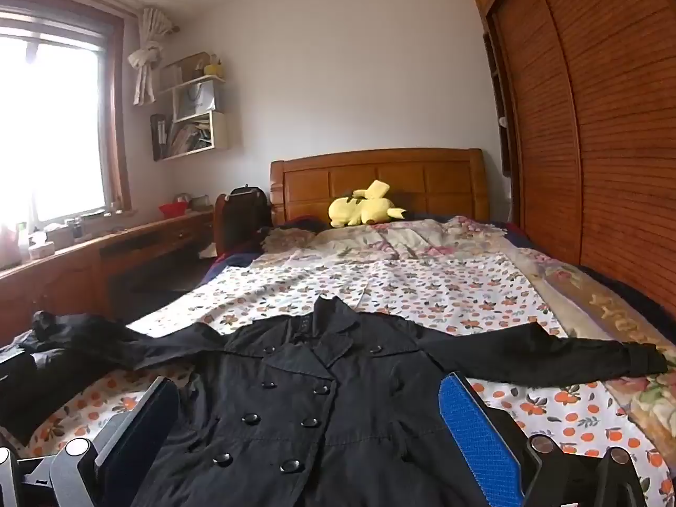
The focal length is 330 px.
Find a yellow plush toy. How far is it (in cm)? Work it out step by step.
Position in the image: (367, 209)
Edges: (328, 211), (388, 199)
Span in the image = sqrt((388 - 328)**2 + (211 - 199)**2) = 61 px
True span ~ 37.0 cm
Depth = focal length * true span / span in the image = 330 * 37.0 / 61 = 200.2 cm
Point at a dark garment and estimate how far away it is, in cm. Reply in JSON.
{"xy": [308, 454], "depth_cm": 36.6}
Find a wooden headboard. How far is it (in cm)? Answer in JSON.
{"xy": [428, 180], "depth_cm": 192.7}
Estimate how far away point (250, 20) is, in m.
1.888
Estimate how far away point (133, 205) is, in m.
1.985
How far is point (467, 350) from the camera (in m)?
0.515
